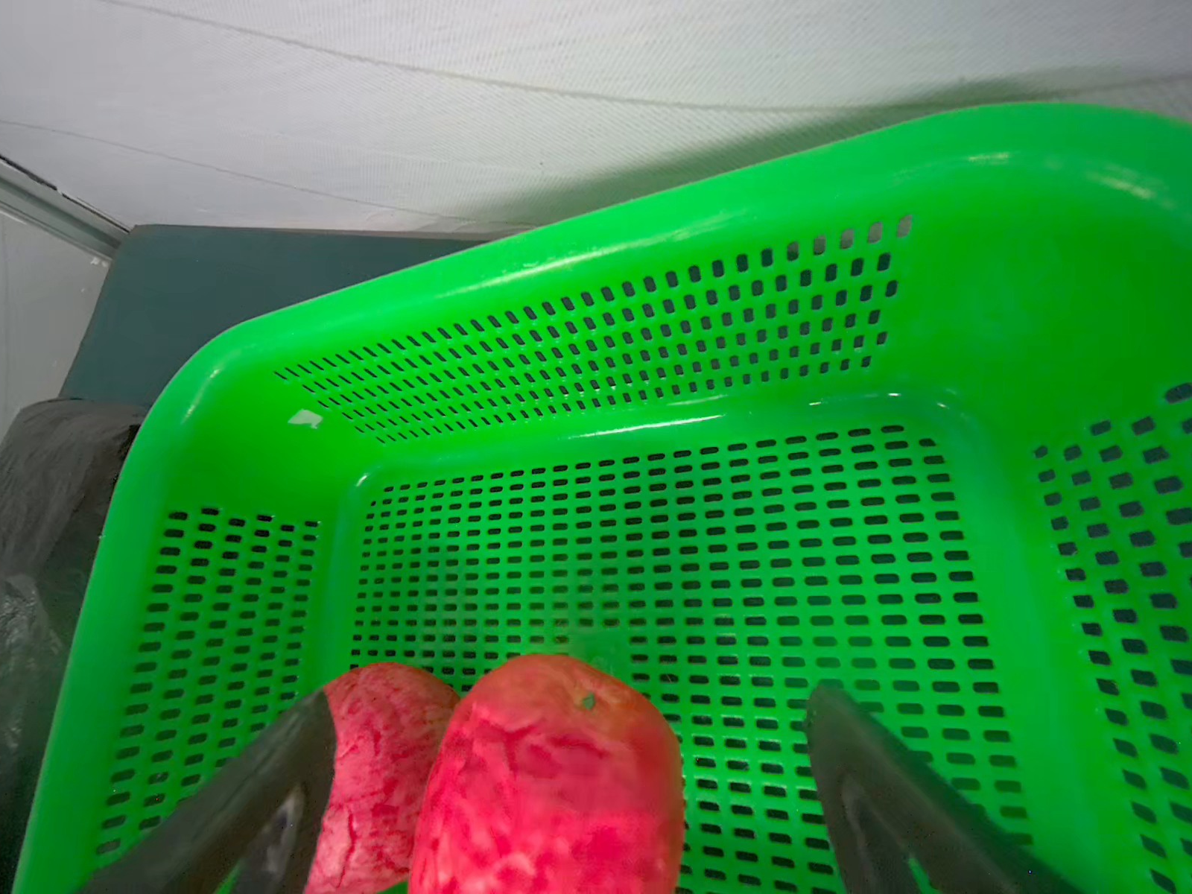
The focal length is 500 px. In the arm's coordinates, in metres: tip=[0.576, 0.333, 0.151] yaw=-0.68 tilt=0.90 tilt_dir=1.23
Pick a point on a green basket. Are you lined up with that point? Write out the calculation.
Green basket: at (840, 414)
Spot straight below the gripper: (670, 688)
Gap right in the picture ≈ 0.072 m
Gap up in the picture ≈ 0.093 m
Picture right, in the arm's axes = (cos(yaw), sin(yaw)) = (cos(-0.68), sin(-0.68)) = (0.778, -0.629)
Picture up, in the arm's axes = (-sin(yaw), cos(yaw)) = (0.629, 0.778)
Move = gap right * picture right + gap up * picture up = 0.072 * (0.778, -0.629) + 0.093 * (0.629, 0.778) = (0.115, 0.027) m
Target = tip + move = (0.576, 0.333) + (0.115, 0.027) = (0.691, 0.360) m
Distance to move = sqrt(0.115^2 + 0.027^2) = 0.118 m
Lined up (within 0.02 m)? 0.118 >= 0.02, so no
